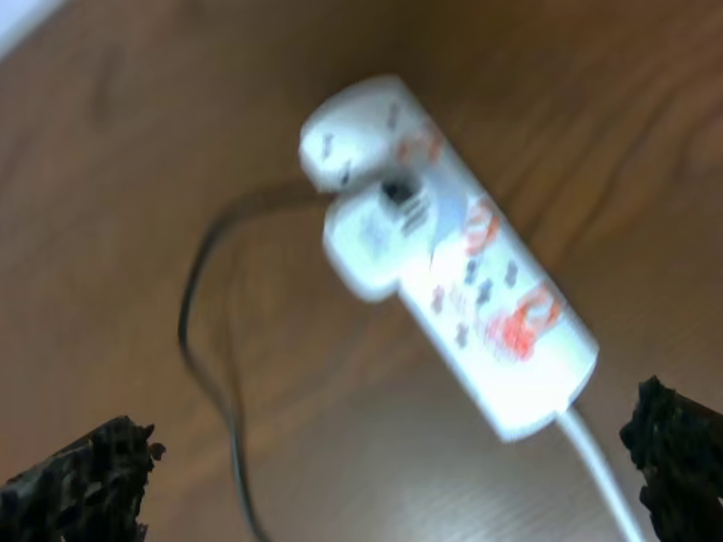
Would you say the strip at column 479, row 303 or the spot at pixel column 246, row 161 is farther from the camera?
The spot at pixel column 246, row 161.
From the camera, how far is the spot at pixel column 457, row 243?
25.8 centimeters.
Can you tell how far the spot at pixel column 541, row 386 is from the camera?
24.8 centimeters.
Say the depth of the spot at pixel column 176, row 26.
33.2 centimeters.
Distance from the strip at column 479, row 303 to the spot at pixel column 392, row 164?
8.8 centimeters.
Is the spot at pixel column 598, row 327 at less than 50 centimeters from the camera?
Yes.
